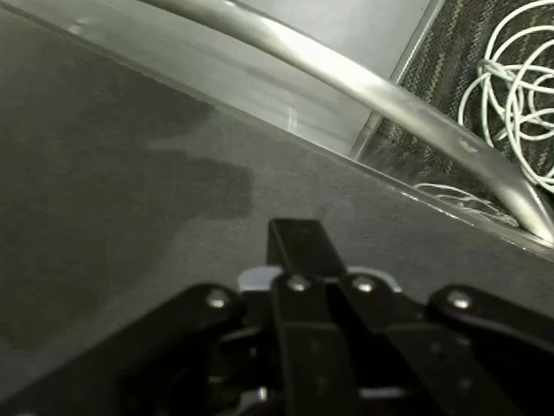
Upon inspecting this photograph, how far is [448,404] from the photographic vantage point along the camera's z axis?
3.50 inches

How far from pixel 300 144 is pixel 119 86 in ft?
0.353

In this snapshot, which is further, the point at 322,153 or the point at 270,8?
the point at 270,8

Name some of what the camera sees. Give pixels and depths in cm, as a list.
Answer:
- dishwasher handle (243, 20): 38.5 cm

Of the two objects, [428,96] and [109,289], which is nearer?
[109,289]

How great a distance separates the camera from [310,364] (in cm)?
9.4

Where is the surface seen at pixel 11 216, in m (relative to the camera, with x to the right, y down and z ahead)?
(-0.156, 0.005, 0.316)

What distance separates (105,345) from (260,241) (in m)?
0.240

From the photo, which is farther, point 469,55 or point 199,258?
point 469,55

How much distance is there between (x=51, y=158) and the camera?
1.019ft

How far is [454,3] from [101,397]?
4.075 ft

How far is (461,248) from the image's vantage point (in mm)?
355

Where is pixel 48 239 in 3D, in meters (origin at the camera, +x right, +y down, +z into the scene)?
(-0.136, 0.019, 0.322)

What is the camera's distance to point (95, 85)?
0.995 ft

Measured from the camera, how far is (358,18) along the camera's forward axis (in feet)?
3.875

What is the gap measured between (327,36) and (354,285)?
1.122 meters

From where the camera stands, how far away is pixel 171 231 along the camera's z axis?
33.1cm

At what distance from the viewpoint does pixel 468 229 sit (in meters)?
0.352
